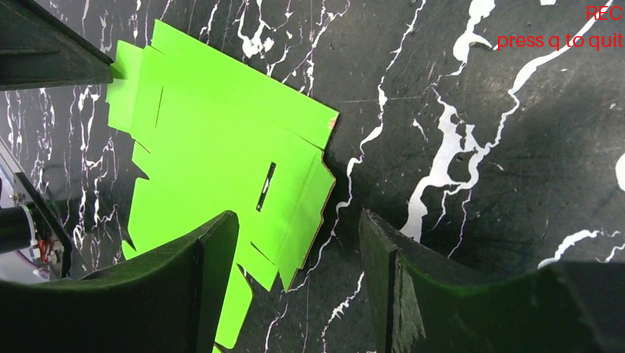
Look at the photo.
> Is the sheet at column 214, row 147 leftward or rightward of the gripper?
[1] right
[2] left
2
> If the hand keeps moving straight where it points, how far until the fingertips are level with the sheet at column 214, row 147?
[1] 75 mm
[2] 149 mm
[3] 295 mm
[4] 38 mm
1
